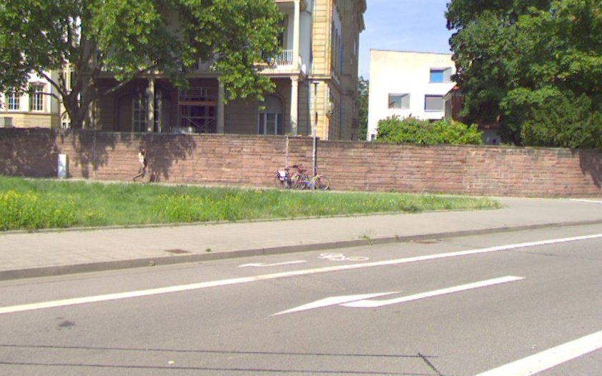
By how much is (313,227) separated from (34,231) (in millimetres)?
6047

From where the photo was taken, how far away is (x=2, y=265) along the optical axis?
8.96m

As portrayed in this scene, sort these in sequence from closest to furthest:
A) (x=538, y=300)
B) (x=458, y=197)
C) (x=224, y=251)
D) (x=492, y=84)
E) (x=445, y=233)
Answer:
(x=538, y=300), (x=224, y=251), (x=445, y=233), (x=458, y=197), (x=492, y=84)

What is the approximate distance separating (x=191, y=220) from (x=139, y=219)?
1259mm

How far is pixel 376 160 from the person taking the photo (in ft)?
106

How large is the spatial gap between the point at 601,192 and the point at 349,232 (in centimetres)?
2585

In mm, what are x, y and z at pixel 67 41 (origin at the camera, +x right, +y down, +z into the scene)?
(-10500, -6397, 30737)

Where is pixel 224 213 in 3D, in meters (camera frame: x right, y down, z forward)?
(-1.74, 0.54, 15.78)

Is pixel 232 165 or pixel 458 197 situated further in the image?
pixel 232 165

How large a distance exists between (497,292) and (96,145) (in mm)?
26759

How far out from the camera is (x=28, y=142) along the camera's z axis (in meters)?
33.4

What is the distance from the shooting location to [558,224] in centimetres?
2067

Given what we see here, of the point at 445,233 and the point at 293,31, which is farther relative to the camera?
the point at 293,31

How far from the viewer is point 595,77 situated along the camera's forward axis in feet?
120

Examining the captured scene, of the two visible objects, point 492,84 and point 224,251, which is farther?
point 492,84

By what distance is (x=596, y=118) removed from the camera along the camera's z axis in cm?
3496

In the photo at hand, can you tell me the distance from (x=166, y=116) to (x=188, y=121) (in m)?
1.65

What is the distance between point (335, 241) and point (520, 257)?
3196 mm

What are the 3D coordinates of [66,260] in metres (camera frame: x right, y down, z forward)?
(-3.31, 0.99, 9.66)

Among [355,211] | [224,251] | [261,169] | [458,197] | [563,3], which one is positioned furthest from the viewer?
[563,3]

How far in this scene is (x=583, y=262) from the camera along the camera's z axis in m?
12.3

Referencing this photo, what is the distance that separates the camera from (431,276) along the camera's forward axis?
34.0ft

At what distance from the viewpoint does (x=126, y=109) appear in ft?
152
